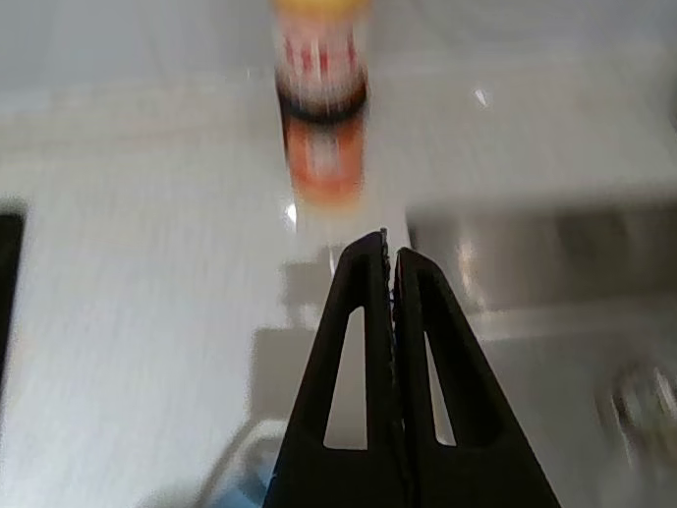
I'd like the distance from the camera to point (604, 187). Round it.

20 inches.

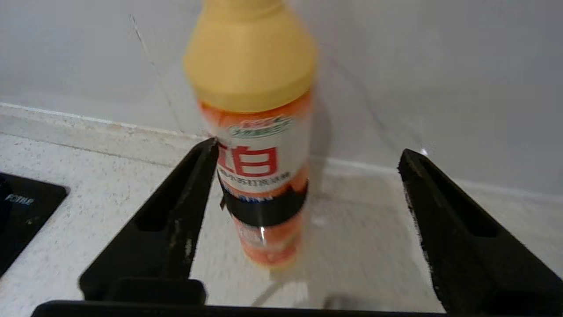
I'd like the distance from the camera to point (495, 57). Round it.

8 inches.

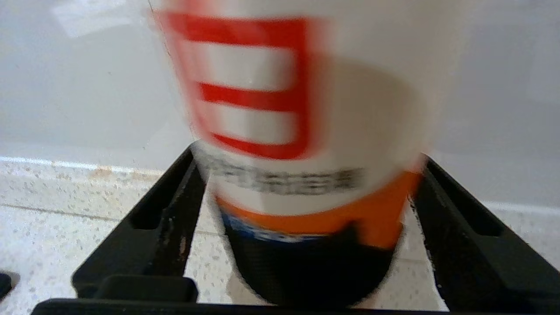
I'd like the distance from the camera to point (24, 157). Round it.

9 inches.

